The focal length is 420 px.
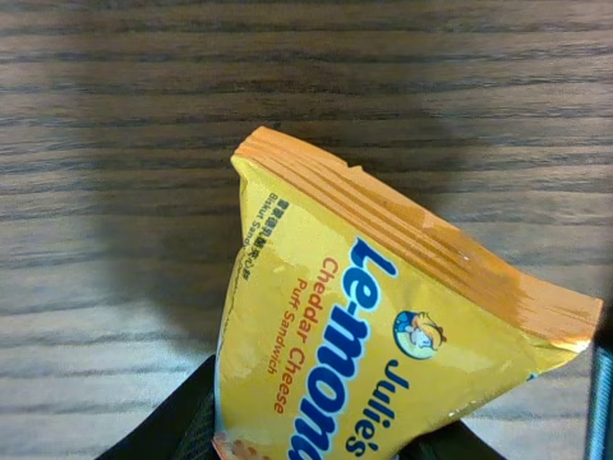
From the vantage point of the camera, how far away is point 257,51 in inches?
3.31

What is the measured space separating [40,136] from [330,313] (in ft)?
0.24

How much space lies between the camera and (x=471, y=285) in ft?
0.21

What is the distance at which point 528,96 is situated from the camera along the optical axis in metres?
0.09

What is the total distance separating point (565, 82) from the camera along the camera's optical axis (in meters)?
0.09

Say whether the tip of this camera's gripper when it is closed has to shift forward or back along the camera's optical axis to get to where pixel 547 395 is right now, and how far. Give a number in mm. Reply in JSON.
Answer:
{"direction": "forward", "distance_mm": 23}

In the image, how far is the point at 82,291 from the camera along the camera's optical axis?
0.10m

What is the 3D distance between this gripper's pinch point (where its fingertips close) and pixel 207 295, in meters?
0.03

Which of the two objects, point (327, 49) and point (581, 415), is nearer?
point (327, 49)

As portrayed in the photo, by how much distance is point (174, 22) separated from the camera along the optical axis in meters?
0.08

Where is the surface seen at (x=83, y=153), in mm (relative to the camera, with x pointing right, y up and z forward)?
(-48, 16, 89)

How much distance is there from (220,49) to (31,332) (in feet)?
0.27

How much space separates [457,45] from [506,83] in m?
0.01

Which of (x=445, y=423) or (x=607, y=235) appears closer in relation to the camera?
(x=445, y=423)

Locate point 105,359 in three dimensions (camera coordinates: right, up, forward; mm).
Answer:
(-52, -33, 106)

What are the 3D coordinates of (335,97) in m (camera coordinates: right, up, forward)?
(0.006, 0.028, 0.088)

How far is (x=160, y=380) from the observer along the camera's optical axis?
0.356 feet

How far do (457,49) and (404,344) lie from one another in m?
0.06

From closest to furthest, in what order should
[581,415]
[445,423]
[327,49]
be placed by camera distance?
1. [445,423]
2. [327,49]
3. [581,415]

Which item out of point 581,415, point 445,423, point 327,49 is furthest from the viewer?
point 581,415

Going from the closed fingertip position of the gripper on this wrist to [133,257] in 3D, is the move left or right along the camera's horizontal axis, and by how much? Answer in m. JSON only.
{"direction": "left", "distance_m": 0.039}

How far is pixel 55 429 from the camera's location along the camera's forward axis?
0.367 ft

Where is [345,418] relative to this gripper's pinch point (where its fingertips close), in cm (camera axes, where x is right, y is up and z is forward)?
(0.8, 0.4, -3.0)

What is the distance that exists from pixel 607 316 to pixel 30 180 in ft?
0.48

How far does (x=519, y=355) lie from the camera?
2.27 inches
